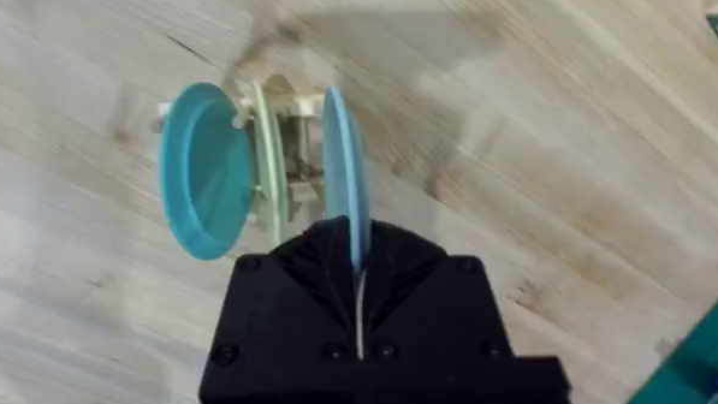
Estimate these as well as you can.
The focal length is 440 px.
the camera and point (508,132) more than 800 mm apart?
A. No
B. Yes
A. No
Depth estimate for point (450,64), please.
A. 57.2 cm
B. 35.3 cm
B. 35.3 cm
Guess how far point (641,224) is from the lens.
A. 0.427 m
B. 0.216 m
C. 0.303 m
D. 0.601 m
A. 0.427 m
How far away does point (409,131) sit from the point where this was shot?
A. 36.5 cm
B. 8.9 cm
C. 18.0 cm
A. 36.5 cm
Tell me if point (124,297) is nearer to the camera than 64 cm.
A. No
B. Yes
B. Yes
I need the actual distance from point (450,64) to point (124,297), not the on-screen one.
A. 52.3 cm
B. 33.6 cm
B. 33.6 cm
